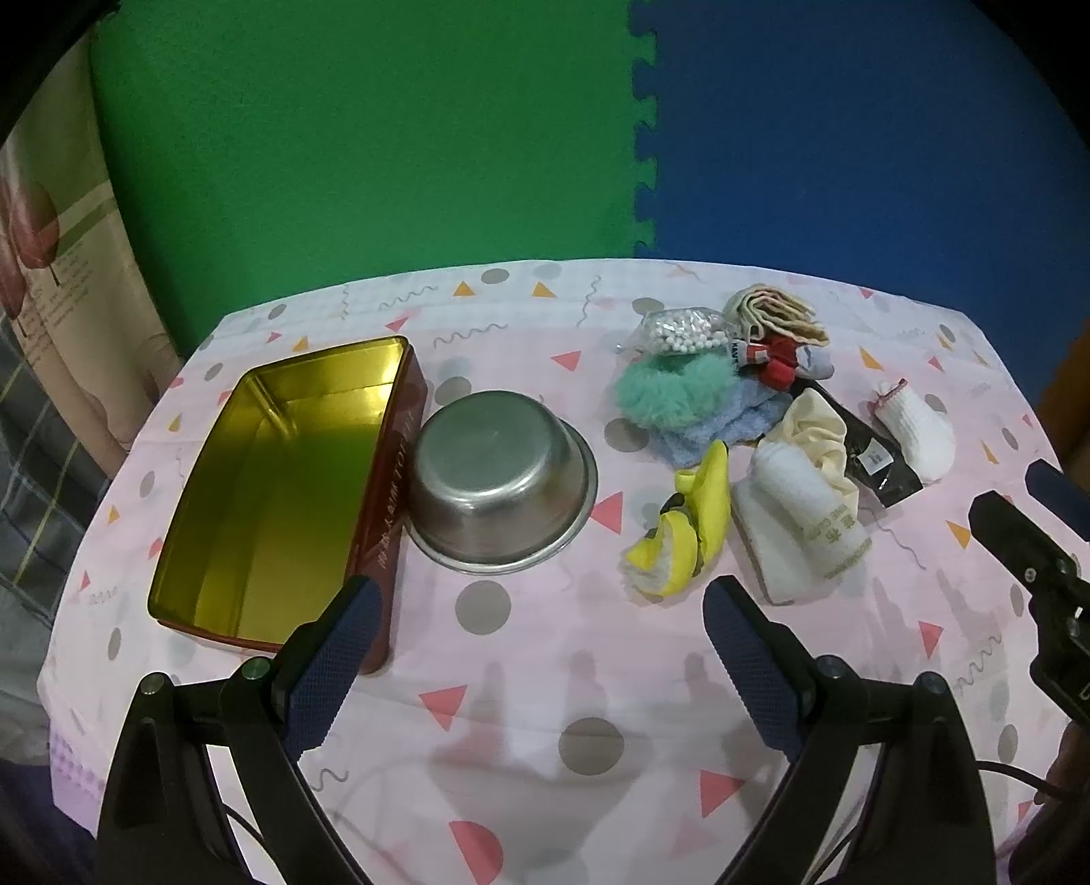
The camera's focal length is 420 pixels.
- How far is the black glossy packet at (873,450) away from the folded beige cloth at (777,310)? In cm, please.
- 11.5 cm
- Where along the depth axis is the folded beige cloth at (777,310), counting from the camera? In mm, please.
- 243 mm
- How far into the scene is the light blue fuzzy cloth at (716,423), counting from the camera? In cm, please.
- 24.8 cm
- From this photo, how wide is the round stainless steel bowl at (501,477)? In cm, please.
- 11.6 cm
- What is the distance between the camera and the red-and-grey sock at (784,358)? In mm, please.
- 222 mm
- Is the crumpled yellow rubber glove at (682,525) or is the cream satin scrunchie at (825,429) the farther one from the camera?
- the cream satin scrunchie
